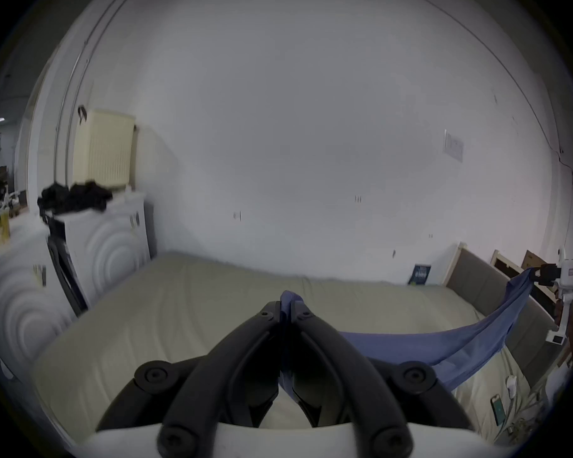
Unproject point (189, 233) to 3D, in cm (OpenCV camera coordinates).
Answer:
(-61.8, 3.1, 102.8)

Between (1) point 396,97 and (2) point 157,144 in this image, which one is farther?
(2) point 157,144

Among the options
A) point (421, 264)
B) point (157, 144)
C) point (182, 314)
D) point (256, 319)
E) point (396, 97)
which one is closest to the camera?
point (256, 319)

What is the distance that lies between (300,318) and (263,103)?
1001 millimetres

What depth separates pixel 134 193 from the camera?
0.787 m

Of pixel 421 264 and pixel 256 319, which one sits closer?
pixel 256 319

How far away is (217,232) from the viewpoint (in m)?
1.013

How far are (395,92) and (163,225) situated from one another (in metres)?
1.689

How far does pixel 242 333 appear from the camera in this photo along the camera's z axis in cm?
7.2

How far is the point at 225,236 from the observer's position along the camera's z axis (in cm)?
101.7

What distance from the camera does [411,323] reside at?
25.01 inches

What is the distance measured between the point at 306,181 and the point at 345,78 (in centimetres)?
63.9

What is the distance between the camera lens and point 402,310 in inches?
28.96

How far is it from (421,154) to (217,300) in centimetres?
132.1

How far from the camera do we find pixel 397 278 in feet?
3.447

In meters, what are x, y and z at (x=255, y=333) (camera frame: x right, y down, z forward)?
(-0.014, 0.048, 0.073)

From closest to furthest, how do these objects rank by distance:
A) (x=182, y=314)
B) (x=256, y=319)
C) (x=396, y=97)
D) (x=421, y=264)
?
(x=256, y=319) < (x=182, y=314) < (x=396, y=97) < (x=421, y=264)

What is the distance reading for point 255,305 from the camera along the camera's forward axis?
2.292 feet

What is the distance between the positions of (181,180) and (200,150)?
217 millimetres

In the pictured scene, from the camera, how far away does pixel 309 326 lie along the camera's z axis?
0.078m

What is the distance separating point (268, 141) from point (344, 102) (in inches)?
18.34

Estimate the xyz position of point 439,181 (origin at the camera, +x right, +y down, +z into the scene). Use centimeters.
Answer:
(98.2, -29.8, 84.1)
